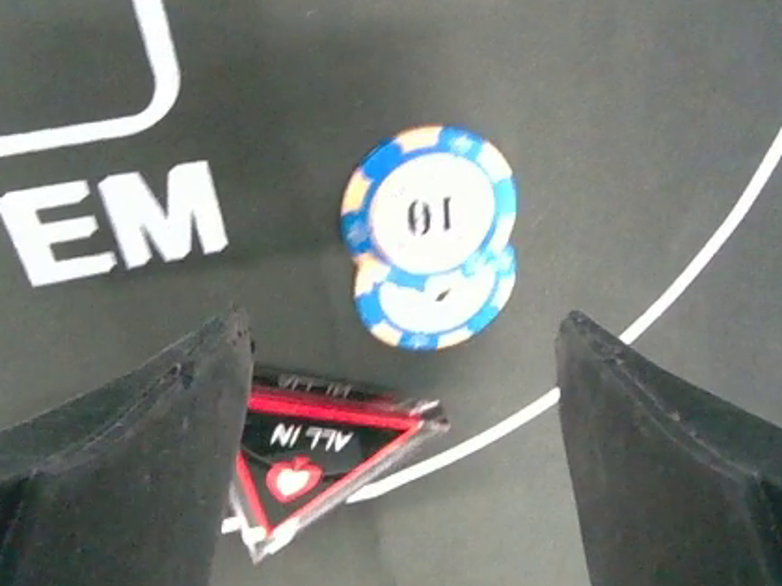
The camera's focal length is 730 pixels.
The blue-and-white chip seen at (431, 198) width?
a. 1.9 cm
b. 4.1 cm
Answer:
b
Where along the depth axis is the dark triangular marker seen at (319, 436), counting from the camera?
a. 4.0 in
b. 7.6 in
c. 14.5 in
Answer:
b
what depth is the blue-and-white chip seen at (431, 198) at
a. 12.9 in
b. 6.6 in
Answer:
b
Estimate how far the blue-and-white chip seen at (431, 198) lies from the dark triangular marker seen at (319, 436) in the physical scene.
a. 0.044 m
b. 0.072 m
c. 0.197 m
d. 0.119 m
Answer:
b
